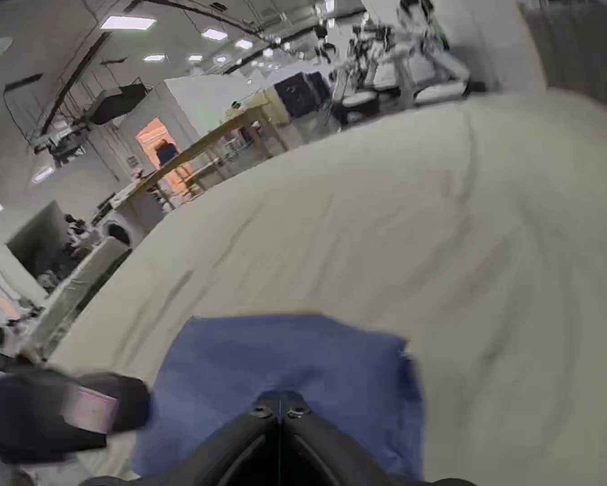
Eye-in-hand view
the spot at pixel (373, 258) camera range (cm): 27.2
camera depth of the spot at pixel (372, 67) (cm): 389.9
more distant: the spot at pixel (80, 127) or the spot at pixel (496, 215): spot at pixel (80, 127)
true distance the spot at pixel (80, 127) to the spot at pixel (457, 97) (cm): 823.1
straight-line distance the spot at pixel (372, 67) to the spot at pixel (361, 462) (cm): 517.7
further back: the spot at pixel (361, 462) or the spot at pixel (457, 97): spot at pixel (457, 97)
